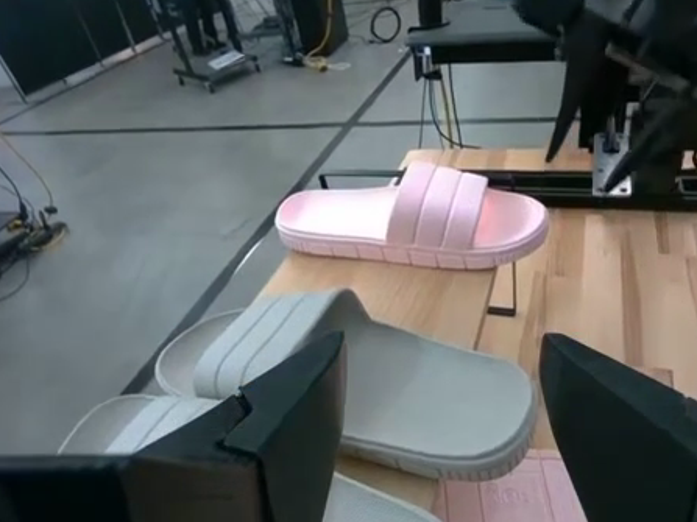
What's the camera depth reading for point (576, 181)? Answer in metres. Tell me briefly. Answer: 0.72 meters or so.
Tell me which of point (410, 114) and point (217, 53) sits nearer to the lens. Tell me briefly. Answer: Point (410, 114) is the nearer one.
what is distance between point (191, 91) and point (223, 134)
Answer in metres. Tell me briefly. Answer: Approximately 1.16 meters.
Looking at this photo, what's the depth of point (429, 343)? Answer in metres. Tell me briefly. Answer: Estimated at 0.33 meters.
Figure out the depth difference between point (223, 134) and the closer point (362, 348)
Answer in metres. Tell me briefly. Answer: Around 3.24 meters, I think.
